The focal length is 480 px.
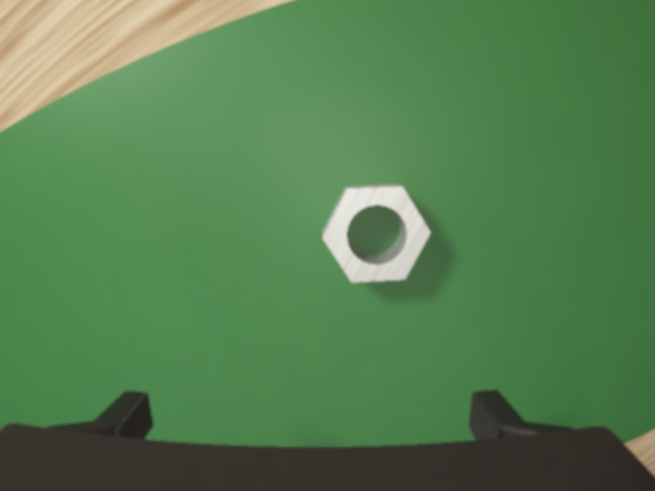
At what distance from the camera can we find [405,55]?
0.199 meters

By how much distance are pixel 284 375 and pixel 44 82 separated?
0.626 feet

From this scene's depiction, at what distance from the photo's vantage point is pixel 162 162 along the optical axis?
0.680 feet

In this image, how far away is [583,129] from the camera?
0.668ft

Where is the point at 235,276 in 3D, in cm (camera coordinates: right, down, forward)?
(-4.3, 1.4, 21.7)

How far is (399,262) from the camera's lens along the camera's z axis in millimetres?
195

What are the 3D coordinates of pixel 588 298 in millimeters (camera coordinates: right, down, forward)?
(134, 26, 219)

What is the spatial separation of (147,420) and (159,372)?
86 millimetres

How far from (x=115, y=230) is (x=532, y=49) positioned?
0.709 feet

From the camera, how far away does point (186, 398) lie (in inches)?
9.00

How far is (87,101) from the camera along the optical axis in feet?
0.661

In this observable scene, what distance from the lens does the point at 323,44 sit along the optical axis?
0.649 feet

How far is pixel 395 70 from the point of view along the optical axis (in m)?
0.200

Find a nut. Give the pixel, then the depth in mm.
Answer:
(389, 258), 199 mm
